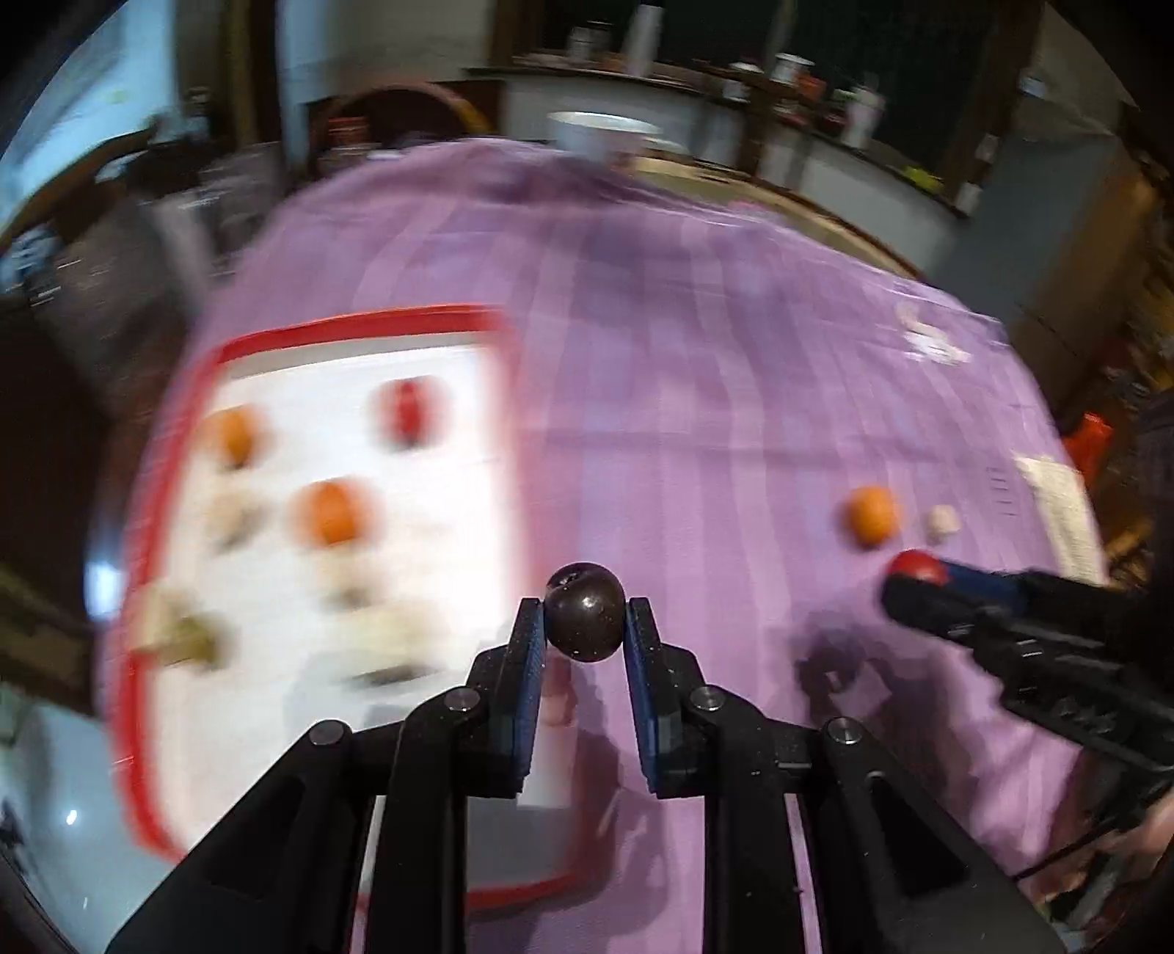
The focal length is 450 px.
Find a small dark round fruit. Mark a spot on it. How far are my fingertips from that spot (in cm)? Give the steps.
Where the fingertips would meet: at (584, 611), depth ≈ 13.1 cm
Small dark round fruit: at (585, 613), depth ≈ 12.3 cm
Forward = object depth - fingertip depth = 12.3 - 13.1 = -0.8 cm
Right of the fingertips ≈ 0.0 cm
Down from the fingertips ≈ -0.1 cm
Total distance = √(forward² + right² + down²) = √((-0.8)² + 0.0² + (-0.1)²) = 0.8 cm
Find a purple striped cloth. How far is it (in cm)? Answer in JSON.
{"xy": [698, 368], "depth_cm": 28.6}
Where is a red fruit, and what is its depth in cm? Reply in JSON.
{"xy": [408, 412], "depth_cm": 20.6}
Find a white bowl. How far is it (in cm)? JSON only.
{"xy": [602, 136], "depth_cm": 34.1}
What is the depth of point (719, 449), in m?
0.251
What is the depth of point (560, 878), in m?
0.128
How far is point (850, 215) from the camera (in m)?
1.214
